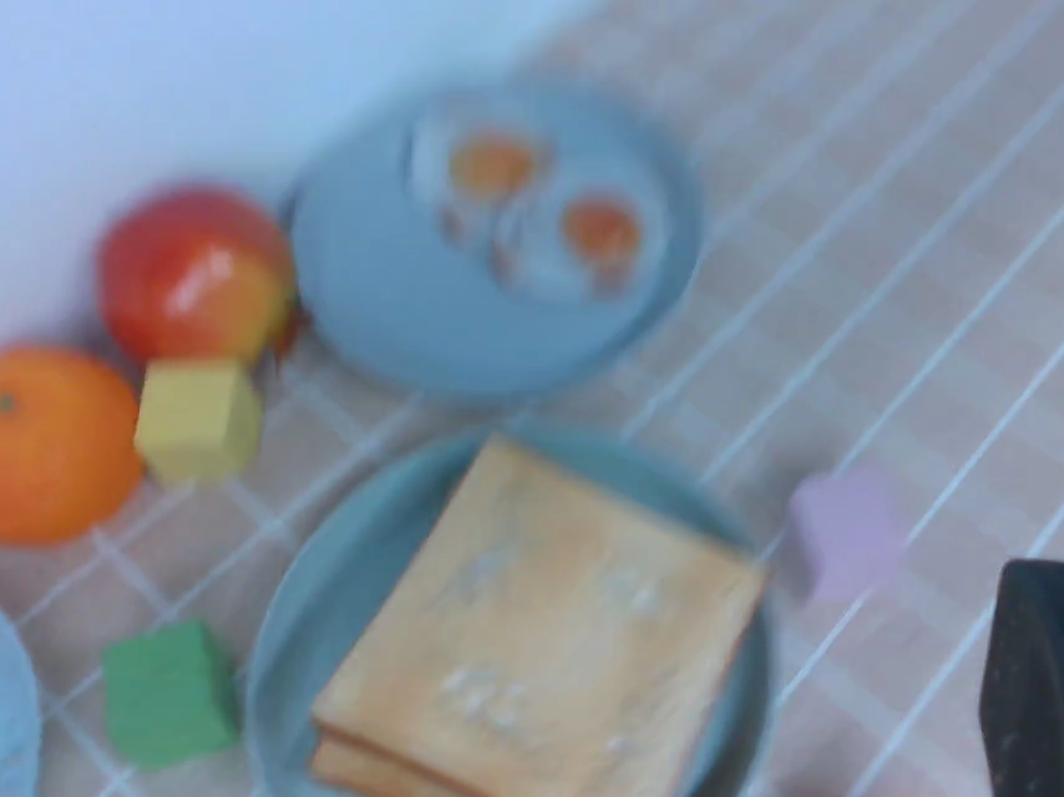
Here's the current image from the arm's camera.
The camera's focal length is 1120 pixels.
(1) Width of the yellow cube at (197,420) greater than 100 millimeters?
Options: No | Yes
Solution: No
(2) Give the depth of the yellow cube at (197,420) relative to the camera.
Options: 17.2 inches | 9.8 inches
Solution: 17.2 inches
